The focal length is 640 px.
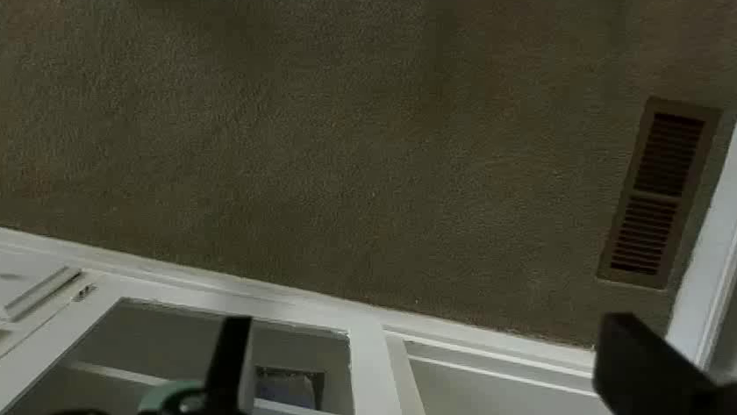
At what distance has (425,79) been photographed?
48.02 inches

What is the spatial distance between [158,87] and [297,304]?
49.1 cm

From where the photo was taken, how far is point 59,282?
1020 millimetres

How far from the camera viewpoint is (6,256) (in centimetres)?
107.1

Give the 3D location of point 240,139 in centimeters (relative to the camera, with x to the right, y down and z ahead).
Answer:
(-24.7, -13.0, 123.2)

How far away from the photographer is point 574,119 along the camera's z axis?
1236 mm

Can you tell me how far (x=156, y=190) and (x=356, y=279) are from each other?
435 mm

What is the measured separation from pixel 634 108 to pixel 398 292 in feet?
1.799

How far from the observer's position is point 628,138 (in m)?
1.241

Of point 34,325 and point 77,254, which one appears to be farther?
point 77,254

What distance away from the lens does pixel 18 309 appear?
882 millimetres

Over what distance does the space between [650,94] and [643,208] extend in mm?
209

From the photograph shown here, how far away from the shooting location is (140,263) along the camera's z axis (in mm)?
1230

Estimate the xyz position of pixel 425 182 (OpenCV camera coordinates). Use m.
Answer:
(0.108, -0.048, 1.256)

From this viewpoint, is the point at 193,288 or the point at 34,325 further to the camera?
the point at 193,288

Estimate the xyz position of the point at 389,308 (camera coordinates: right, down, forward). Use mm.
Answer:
(42, 204, 1291)

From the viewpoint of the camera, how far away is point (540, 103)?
1.230 metres

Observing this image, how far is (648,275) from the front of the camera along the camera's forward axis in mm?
1290

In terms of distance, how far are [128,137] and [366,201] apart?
0.477m

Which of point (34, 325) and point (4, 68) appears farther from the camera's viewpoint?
point (4, 68)

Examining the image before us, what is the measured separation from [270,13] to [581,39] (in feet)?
1.830
